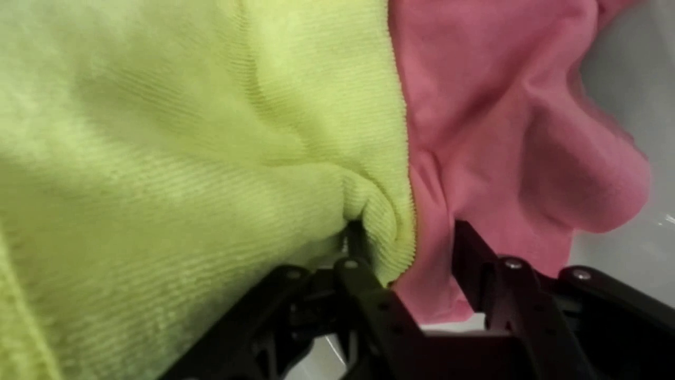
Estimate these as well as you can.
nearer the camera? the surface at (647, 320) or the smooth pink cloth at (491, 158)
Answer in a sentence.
The nearer to the camera, of the surface at (647, 320) and the smooth pink cloth at (491, 158), is the surface at (647, 320).
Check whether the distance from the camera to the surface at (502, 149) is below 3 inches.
no
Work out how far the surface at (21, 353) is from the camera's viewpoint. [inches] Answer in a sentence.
The surface at (21, 353) has a depth from the camera of 3.2 inches.
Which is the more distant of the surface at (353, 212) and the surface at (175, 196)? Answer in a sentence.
Given the surface at (353, 212) and the surface at (175, 196), the farther one from the lens is the surface at (353, 212).
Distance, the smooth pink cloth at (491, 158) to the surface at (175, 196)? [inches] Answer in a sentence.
The direct distance between the smooth pink cloth at (491, 158) and the surface at (175, 196) works out to 4.7 inches.
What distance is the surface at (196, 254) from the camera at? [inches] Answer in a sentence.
Looking through the camera, the surface at (196, 254) is about 4.1 inches away.
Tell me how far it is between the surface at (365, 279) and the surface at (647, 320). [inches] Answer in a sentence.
Measured in 3D, the distance from the surface at (365, 279) to the surface at (647, 320) is 2.9 inches.
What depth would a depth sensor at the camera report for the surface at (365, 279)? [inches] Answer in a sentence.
From the lens, the surface at (365, 279) is about 4.6 inches away.
